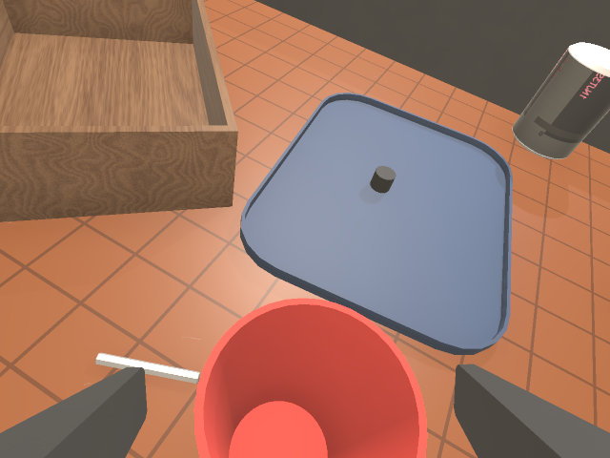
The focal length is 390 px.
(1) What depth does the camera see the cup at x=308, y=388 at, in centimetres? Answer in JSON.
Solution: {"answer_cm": 21.3}
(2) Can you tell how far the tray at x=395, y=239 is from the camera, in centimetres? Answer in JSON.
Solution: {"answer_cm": 33.0}
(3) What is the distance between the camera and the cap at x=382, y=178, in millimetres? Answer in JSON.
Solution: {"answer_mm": 352}
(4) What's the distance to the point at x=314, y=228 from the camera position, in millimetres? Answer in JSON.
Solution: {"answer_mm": 320}
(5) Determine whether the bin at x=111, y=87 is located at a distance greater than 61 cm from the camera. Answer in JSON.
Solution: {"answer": false}
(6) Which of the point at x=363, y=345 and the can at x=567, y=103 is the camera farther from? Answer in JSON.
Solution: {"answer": "can at x=567, y=103"}
